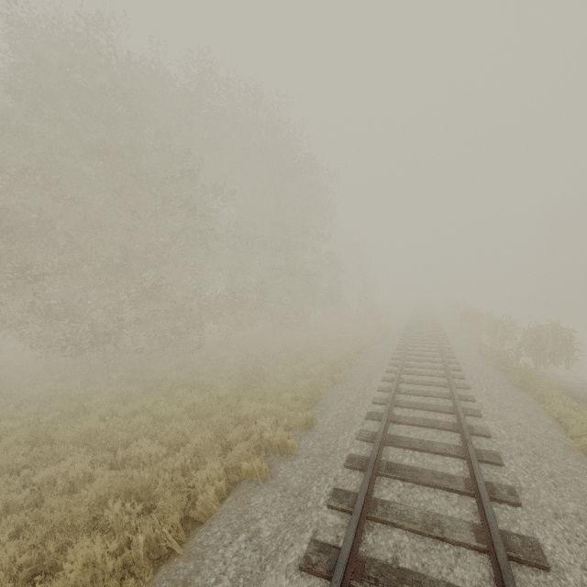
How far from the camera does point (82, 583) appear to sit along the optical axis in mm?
3477

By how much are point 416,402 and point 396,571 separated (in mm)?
4996

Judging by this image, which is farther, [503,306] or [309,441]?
[503,306]

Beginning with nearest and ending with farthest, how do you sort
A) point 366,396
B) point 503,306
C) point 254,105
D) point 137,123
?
point 366,396
point 137,123
point 254,105
point 503,306

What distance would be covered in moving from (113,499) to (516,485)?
6432 mm

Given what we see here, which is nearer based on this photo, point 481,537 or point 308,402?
point 481,537

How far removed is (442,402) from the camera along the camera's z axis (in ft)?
25.4

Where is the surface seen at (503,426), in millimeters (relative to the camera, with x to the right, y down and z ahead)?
(4633, 2930, 6488)

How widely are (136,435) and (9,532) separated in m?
2.69

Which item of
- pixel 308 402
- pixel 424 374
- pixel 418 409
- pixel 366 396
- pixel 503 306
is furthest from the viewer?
pixel 503 306

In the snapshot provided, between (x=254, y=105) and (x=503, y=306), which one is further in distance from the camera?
(x=503, y=306)

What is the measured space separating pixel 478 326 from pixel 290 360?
44.2 feet

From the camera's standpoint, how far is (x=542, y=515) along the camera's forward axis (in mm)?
3928

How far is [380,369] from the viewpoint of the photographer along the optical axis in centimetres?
1109

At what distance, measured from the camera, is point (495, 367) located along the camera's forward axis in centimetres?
1152

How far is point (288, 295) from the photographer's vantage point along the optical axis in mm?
21375

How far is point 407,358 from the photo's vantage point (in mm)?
12281

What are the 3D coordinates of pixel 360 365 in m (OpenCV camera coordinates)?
(2.81, 3.00, 12.22)

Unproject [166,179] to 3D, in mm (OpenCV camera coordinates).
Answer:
(-5518, -4961, 12750)

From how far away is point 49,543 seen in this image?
412 centimetres

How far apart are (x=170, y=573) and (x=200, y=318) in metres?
14.3

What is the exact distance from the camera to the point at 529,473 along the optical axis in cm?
484
